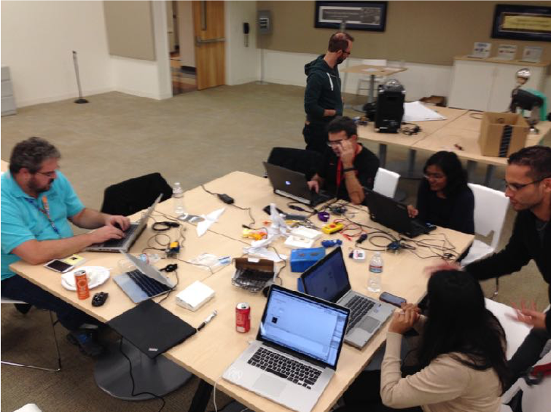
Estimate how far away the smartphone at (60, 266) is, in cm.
216.2
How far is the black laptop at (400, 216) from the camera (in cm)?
250.8
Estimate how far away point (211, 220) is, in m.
2.64
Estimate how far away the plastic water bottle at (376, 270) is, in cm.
215.6
